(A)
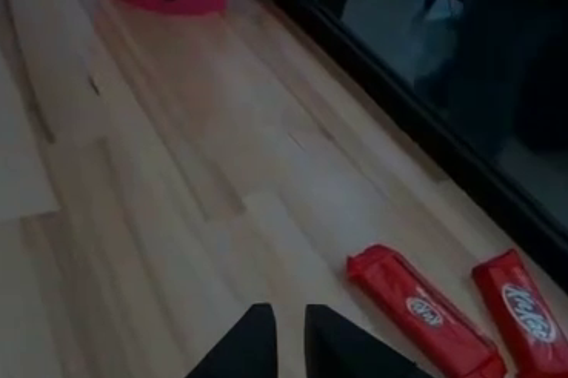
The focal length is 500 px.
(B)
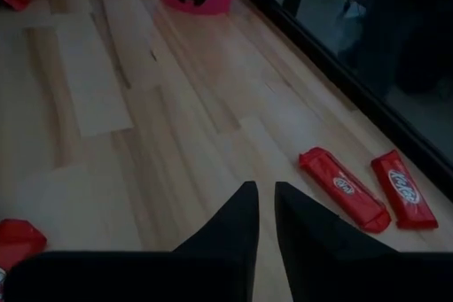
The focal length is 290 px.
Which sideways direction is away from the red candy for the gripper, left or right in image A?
left

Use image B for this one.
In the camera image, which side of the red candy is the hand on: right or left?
left

